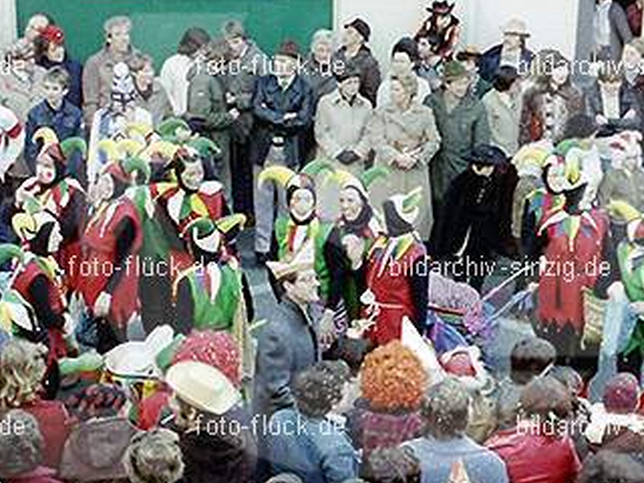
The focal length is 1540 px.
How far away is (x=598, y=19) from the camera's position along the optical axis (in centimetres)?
1263

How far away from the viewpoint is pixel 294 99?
427 inches

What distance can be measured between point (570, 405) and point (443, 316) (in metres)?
2.65

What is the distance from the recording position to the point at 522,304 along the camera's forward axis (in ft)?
32.0

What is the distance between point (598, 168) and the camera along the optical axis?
933cm

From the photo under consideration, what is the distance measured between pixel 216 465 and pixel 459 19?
749 cm

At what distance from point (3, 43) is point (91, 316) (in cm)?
456

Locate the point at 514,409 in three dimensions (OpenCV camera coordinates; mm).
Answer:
(746, 652, 5940)

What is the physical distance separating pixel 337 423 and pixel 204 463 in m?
0.57

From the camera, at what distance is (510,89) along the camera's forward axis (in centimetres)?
1072

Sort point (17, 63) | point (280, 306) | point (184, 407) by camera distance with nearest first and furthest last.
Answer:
point (184, 407) → point (280, 306) → point (17, 63)

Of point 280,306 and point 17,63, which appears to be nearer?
point 280,306

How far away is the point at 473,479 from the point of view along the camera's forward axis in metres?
5.39

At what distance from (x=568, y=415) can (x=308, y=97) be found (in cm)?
549

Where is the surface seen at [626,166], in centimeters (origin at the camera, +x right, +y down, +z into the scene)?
(190, -47, 955)

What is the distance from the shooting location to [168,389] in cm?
612

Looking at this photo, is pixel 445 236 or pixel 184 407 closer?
pixel 184 407

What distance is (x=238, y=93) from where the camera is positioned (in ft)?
35.9

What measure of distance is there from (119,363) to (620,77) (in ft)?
17.4

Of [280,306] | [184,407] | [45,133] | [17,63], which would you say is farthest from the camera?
[17,63]

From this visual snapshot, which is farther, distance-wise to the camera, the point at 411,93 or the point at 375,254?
the point at 411,93

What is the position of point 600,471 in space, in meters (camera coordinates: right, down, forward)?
(0.96, 0.80, 5.28)

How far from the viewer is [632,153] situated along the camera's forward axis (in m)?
9.57
